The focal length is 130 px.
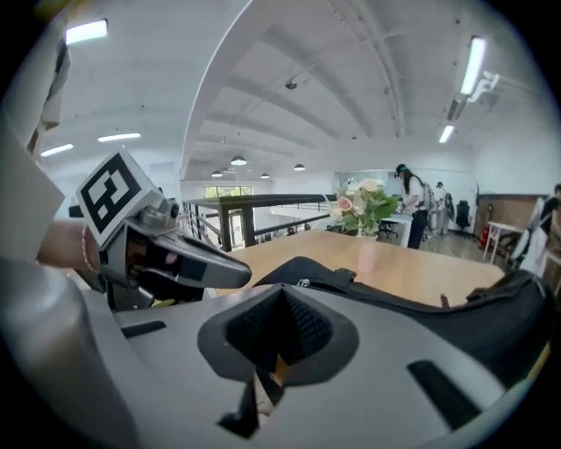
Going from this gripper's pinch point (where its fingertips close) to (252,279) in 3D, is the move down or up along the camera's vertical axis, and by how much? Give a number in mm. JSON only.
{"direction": "down", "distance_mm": 129}

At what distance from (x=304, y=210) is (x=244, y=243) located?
17.513 ft

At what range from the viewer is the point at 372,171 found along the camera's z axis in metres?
4.84

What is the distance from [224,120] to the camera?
3.21m

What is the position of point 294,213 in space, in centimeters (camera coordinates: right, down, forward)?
(56.6, -40.6, 596.1)

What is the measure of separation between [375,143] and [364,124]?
3.859 feet

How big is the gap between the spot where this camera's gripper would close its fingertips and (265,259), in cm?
44.5

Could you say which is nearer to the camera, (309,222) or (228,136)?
(309,222)

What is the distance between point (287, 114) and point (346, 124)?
2095 mm

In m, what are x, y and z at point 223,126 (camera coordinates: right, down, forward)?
(-1.814, -2.972, 3.387)

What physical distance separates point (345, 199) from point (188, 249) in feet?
1.19

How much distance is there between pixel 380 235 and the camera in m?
2.97

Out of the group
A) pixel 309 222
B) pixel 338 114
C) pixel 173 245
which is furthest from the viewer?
pixel 338 114

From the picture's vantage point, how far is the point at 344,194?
1.132ft

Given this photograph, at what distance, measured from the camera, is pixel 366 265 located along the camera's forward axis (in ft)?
1.29

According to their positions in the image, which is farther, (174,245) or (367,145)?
(367,145)

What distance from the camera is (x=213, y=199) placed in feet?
2.40

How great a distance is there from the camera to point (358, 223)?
0.35 meters

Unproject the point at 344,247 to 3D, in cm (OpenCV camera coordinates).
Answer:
(31.3, 12.7, 62.1)

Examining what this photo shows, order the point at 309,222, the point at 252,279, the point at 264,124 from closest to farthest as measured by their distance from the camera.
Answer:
the point at 252,279
the point at 309,222
the point at 264,124

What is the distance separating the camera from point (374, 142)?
4173 mm

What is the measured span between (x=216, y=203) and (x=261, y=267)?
1.460 ft

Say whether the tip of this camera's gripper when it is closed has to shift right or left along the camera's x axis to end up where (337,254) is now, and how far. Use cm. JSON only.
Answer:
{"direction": "right", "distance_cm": 25.1}

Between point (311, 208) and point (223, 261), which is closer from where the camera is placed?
point (223, 261)

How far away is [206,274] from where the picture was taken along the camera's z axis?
0.11 m

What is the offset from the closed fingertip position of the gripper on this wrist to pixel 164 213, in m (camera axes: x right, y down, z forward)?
(-0.117, -0.062, 0.006)

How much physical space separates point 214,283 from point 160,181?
17.999 ft
